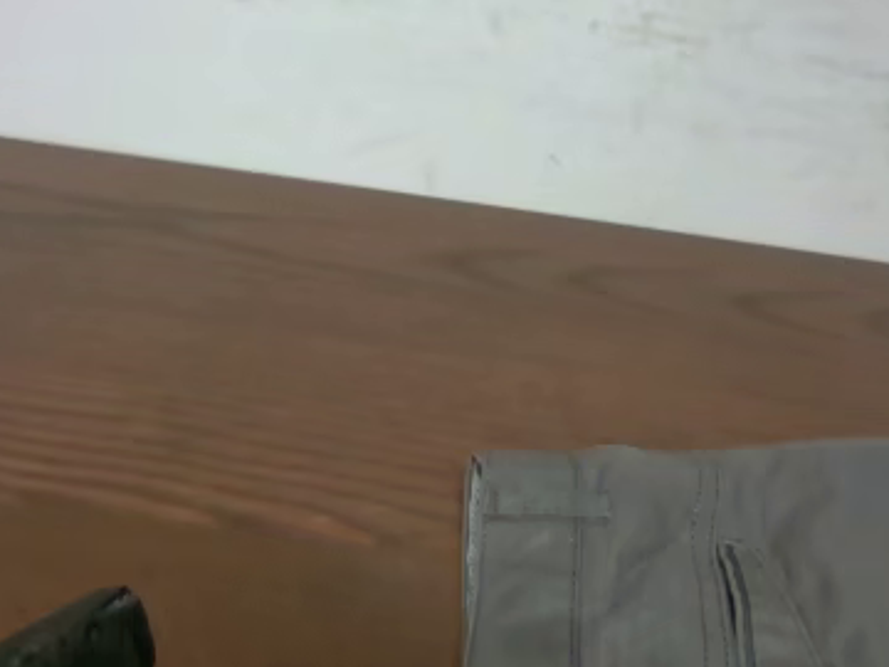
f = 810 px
how much do we shift the wrist sideways to center the fingers on the grey cloth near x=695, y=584
Report lengths in centimeters. Count right as positive.
6.5

How far to go forward till I'm level with the grey cloth? Report lengths in centimeters.
17.8

